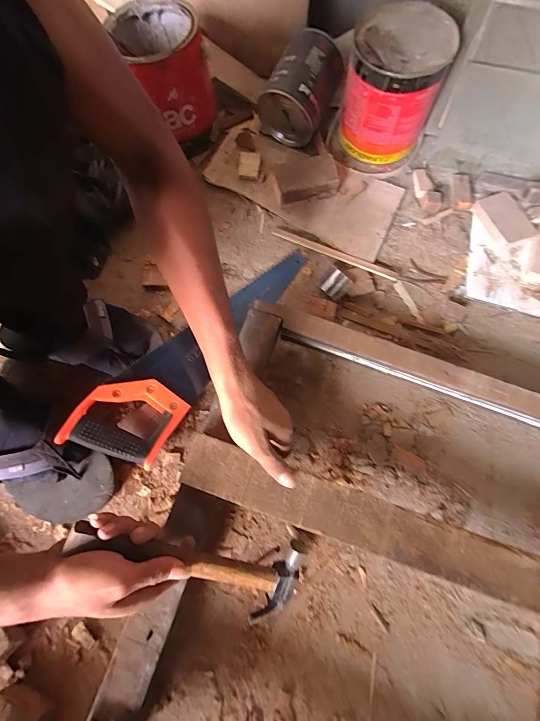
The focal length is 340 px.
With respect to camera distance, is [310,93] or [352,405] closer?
[352,405]

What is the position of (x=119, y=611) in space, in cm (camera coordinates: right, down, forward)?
(-13.2, 22.0, 29.7)

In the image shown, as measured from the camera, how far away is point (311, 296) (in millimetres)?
544

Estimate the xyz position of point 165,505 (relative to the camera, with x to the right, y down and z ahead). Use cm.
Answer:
(-14.0, 19.4, 45.2)

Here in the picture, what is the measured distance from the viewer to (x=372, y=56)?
19.72 inches

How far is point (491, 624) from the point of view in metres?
0.413

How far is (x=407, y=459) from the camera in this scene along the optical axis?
1.520 ft

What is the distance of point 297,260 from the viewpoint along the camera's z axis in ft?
1.876

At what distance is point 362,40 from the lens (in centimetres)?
51.2

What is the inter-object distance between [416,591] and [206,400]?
371mm

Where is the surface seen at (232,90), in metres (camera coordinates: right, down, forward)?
(-0.071, -0.508, 0.635)

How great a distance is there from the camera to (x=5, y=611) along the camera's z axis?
0.269 m

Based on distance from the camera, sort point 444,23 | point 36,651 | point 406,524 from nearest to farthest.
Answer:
point 406,524 < point 36,651 < point 444,23

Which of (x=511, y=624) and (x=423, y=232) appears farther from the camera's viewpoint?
(x=423, y=232)

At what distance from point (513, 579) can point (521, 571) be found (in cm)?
1.2

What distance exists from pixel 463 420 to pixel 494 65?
1.812 ft

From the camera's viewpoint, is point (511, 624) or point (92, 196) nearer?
point (511, 624)

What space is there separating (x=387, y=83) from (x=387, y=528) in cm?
60.8

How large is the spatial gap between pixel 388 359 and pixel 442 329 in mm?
151

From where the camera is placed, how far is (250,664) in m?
0.405

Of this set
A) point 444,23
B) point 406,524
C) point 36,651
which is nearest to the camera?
point 406,524

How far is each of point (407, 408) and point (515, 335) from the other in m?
0.216

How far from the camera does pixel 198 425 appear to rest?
0.489 meters
